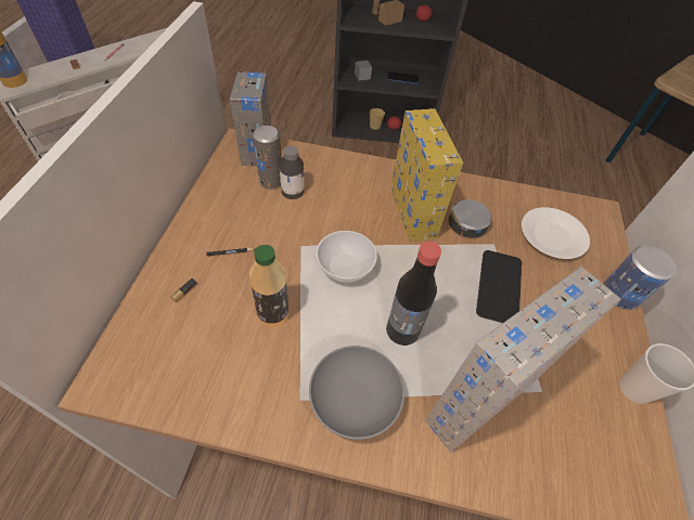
1. Out of the phone near x=499, y=286 and the bowl near x=356, y=392, which is closer in?
the bowl
2. Guess how far the point at x=262, y=479 is from the lens.
around 1347 mm
3. What's farther from the viewpoint: the can near x=640, y=276 or the point at x=558, y=307?
the can near x=640, y=276
4. What distance separates the point at x=332, y=490 from the camera?
around 1341 mm
5. If I'm looking through this camera, how far away is the point at x=449, y=403?
around 596 mm
6. How far away from the viewer does the box near x=424, y=173 sit?
around 780 mm
